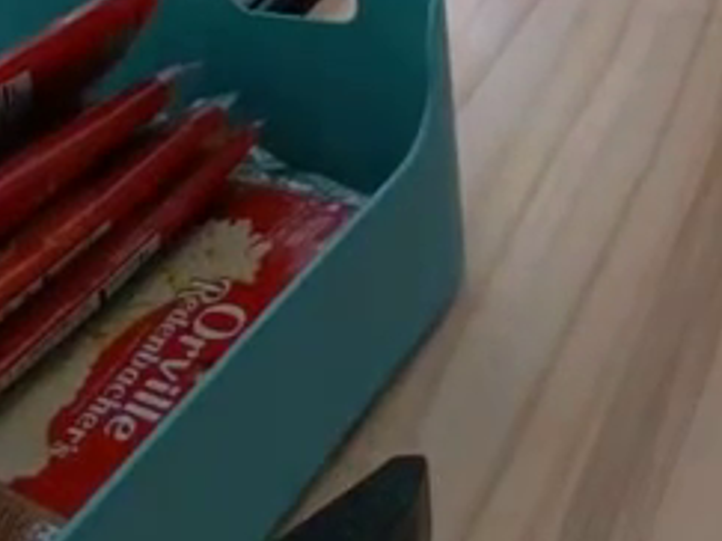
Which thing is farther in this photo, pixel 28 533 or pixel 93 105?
pixel 93 105

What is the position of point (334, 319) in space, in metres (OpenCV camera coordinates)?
(-0.006, 0.014, 0.266)

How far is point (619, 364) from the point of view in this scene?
295mm

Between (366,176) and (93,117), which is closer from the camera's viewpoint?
(93,117)

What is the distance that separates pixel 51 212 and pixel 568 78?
244mm

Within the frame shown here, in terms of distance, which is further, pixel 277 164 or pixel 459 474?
pixel 277 164

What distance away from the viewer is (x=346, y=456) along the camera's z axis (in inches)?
11.80

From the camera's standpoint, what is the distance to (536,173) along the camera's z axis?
1.259ft

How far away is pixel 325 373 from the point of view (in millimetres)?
271

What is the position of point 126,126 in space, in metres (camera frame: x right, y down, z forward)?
(-0.064, -0.040, 0.290)

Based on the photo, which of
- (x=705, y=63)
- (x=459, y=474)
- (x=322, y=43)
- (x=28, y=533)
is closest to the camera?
(x=28, y=533)

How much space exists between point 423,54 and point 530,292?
8.7 centimetres

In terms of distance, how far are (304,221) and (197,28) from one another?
0.372ft

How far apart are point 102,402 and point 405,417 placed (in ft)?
0.298

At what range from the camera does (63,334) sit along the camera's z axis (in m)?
0.284

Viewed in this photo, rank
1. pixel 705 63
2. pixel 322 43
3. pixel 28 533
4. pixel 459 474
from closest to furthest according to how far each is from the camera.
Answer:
1. pixel 28 533
2. pixel 459 474
3. pixel 322 43
4. pixel 705 63

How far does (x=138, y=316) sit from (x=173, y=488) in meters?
0.075

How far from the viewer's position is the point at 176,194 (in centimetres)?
30.0

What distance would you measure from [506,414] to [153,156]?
12.9 centimetres

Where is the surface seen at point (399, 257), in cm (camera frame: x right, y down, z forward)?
(1.2, -0.4, 28.6)

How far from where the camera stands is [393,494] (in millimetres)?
93

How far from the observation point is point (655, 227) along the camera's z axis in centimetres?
34.0

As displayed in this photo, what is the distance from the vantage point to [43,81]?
275 mm
